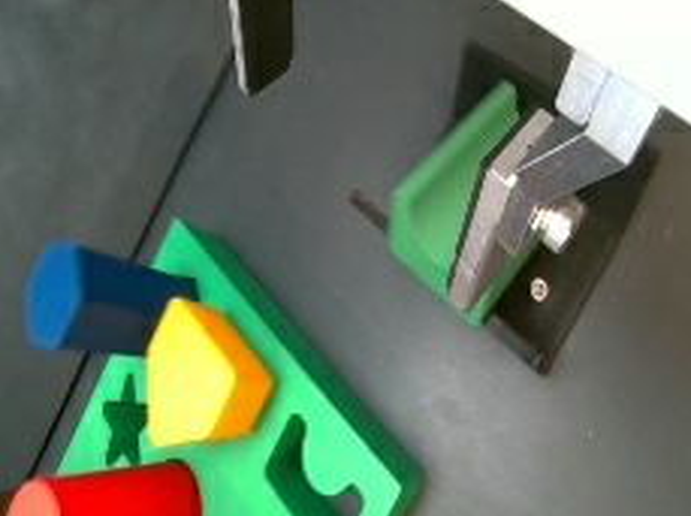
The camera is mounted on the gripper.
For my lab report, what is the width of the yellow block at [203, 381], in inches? roughly 2.9 in
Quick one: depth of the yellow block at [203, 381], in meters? roughly 0.270 m
